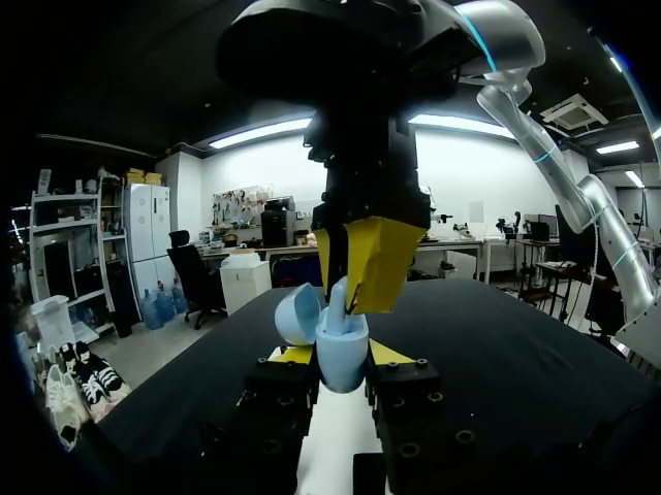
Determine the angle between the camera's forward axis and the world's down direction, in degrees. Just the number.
85
